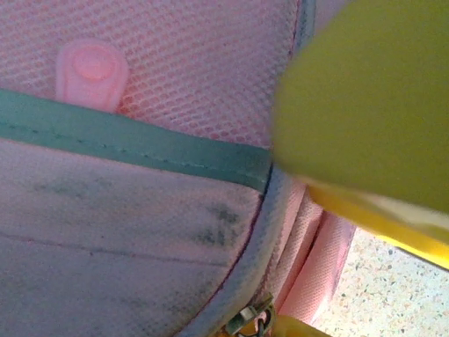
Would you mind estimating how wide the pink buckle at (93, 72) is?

1.5cm

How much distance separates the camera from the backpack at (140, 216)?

6.7cm

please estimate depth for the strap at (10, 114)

7.1cm

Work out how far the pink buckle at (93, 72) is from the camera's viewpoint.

7.5cm

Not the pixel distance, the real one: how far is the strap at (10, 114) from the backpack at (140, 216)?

3.6cm

